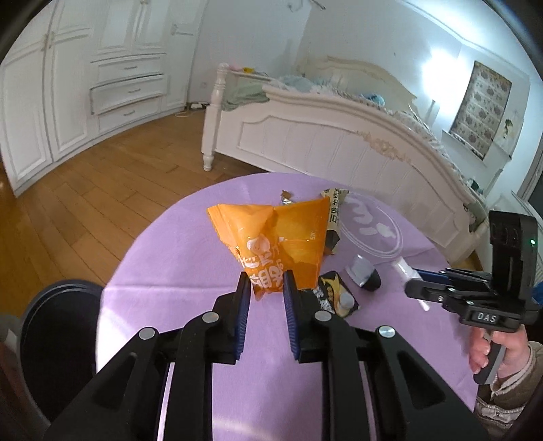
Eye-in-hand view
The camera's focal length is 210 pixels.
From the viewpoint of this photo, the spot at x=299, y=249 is 4.5 inches away.
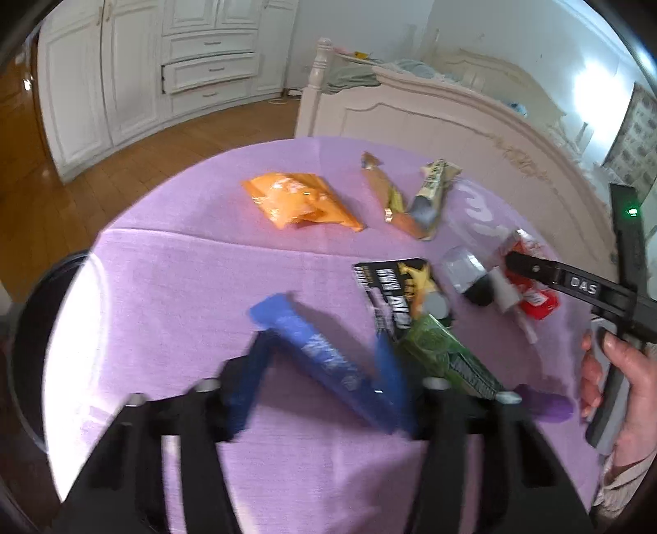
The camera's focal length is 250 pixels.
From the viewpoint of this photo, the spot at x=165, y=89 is 44.8 inches away.
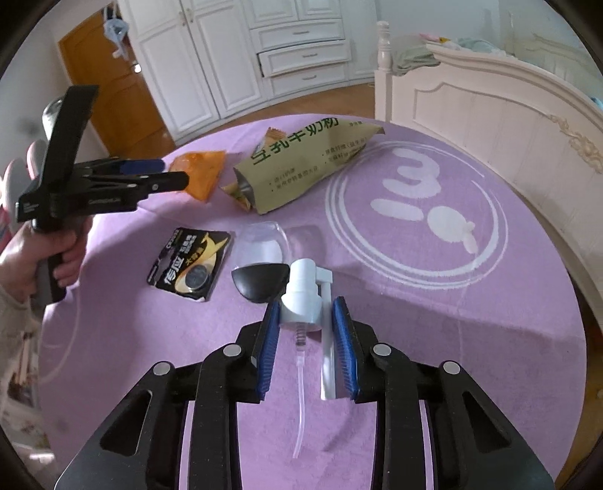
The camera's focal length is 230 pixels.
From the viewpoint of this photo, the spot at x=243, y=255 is 6.3 inches away.
